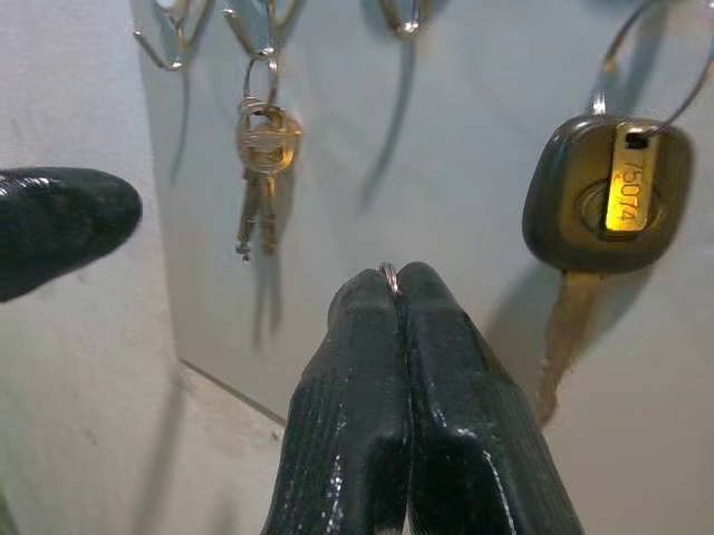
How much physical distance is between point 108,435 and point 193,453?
0.587 feet

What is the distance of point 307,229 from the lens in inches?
6.79

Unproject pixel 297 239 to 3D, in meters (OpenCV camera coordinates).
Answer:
(-0.022, -0.008, 0.177)

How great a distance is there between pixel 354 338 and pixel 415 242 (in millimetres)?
77

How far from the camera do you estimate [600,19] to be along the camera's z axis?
9.7 centimetres

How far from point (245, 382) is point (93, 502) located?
1.479ft

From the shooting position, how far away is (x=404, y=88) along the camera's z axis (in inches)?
5.22

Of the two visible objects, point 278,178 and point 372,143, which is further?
point 278,178

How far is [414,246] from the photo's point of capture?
143mm

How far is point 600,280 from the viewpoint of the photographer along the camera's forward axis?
0.359ft

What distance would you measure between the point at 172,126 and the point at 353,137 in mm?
114

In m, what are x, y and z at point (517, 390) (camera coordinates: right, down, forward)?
(0.023, 0.019, 0.066)

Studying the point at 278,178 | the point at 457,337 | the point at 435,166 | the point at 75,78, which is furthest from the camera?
the point at 75,78

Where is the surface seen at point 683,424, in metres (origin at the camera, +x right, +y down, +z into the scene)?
(0.077, 0.038, 0.107)

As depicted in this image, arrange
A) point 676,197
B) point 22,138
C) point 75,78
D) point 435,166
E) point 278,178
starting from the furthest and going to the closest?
point 22,138
point 75,78
point 278,178
point 435,166
point 676,197

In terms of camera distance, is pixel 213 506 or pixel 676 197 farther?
pixel 213 506

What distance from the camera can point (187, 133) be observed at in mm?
211

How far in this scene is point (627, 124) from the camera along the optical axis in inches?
3.66

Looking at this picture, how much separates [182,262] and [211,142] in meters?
0.078

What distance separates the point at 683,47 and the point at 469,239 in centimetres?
6.2

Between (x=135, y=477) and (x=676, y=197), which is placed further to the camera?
(x=135, y=477)

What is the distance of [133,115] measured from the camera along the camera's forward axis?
24.7cm

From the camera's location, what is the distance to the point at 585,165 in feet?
0.318
